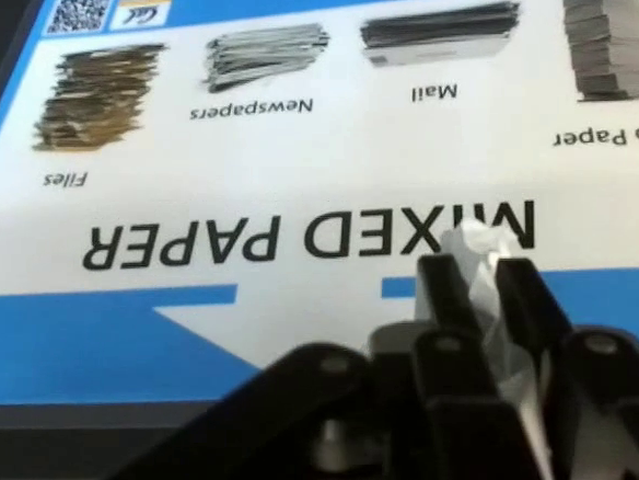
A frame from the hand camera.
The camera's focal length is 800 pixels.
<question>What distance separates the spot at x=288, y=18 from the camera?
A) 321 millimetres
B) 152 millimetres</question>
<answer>A) 321 millimetres</answer>
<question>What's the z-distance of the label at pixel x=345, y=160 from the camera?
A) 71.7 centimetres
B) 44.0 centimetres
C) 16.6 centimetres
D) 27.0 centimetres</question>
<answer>D) 27.0 centimetres</answer>
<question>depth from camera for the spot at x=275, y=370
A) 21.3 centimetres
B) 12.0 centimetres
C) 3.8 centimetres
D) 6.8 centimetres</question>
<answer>B) 12.0 centimetres</answer>
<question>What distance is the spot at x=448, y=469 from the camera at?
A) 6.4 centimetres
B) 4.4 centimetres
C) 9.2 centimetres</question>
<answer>C) 9.2 centimetres</answer>
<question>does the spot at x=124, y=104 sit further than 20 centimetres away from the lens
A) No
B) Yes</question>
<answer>B) Yes</answer>
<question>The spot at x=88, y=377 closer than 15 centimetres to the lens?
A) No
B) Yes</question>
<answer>A) No</answer>
